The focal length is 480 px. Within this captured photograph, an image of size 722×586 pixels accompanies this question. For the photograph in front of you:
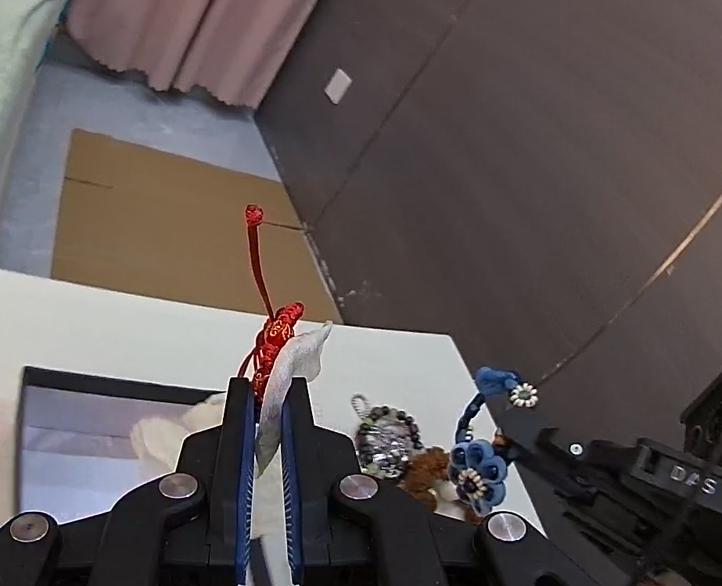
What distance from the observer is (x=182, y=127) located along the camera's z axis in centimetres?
139.2

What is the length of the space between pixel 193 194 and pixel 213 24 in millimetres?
603

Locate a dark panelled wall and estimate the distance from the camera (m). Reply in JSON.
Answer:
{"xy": [574, 132], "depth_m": 0.771}

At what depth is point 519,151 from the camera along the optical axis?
33.85 inches

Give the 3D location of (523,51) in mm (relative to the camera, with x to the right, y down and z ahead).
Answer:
(353, -476, 855)

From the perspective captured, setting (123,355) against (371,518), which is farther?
(123,355)

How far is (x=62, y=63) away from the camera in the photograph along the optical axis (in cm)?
123.8

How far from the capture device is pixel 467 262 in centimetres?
93.0

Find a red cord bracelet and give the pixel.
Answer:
(273, 343)

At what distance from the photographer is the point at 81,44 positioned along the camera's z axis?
1.211 meters

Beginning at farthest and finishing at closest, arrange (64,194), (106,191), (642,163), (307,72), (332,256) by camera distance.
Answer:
(307,72)
(332,256)
(106,191)
(64,194)
(642,163)

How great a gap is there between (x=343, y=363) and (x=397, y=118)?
0.884 m

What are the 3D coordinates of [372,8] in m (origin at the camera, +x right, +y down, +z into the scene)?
(0.069, -0.824, 1.234)

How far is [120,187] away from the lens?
103.3 centimetres

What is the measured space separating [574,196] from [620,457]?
69.4 cm

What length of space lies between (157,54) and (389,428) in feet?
4.741

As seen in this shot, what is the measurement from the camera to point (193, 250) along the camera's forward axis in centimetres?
104.2

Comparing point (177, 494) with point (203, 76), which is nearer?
point (177, 494)

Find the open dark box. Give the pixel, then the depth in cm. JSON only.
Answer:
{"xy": [73, 433], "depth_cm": 21.2}

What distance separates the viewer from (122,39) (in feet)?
4.078
